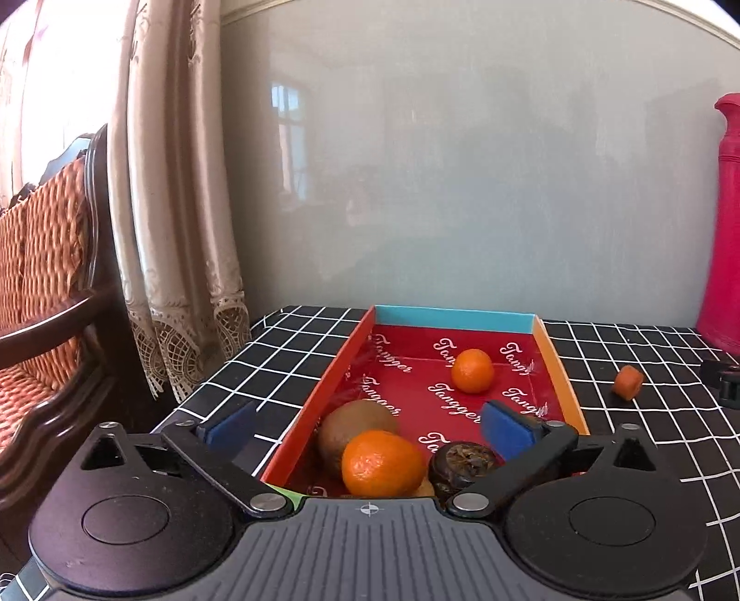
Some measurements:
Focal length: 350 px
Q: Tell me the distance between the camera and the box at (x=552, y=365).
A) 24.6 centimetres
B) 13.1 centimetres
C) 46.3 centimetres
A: A
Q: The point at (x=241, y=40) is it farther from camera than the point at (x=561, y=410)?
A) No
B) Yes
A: B
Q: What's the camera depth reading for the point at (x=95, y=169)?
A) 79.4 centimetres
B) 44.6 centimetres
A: B
